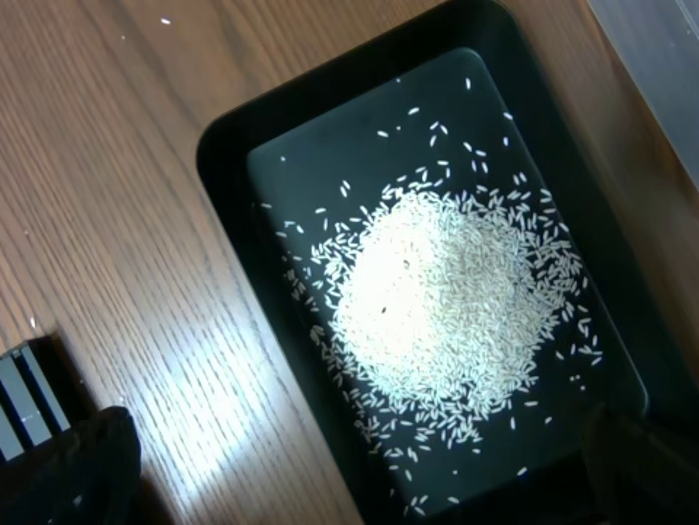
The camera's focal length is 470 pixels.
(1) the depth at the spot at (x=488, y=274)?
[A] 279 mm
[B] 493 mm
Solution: [A]
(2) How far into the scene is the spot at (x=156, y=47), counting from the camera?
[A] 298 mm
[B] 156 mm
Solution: [A]
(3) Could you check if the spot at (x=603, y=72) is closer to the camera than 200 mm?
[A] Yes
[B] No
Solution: [B]
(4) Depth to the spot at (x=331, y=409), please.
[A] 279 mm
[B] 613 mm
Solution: [A]
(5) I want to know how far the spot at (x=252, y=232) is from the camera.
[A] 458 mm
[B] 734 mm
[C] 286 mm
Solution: [C]
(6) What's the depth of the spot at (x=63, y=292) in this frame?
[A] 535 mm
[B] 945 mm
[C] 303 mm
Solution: [C]
